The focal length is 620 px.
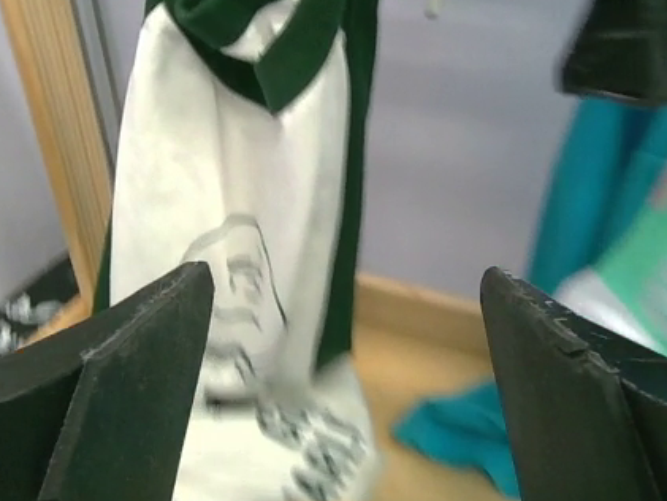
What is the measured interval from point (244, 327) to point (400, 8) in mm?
301

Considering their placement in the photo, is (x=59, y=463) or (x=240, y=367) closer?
(x=59, y=463)

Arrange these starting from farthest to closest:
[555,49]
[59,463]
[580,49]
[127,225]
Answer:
1. [555,49]
2. [127,225]
3. [580,49]
4. [59,463]

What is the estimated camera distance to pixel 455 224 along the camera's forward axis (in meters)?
0.607

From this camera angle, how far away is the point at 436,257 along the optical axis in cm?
64.0

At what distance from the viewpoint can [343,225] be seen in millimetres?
372

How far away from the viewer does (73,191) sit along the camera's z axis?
472mm

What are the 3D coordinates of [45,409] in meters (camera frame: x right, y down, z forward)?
(-0.033, 0.018, 0.073)

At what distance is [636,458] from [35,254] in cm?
68.8

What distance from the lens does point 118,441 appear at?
9.6 cm

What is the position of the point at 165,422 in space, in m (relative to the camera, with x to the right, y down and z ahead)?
(-0.032, 0.032, 0.120)

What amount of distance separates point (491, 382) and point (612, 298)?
0.208m

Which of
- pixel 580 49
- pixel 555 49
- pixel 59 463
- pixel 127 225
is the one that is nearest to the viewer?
pixel 59 463

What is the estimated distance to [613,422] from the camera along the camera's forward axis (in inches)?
3.16

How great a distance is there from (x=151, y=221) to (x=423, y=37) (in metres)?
0.301

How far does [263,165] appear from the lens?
308mm

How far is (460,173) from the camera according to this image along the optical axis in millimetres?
573

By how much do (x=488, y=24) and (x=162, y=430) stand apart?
45.6 centimetres

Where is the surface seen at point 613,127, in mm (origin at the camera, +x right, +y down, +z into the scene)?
(149, -65, 318)

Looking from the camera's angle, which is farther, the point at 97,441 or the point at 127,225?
the point at 127,225

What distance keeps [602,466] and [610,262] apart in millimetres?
267

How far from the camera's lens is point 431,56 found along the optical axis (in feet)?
1.706
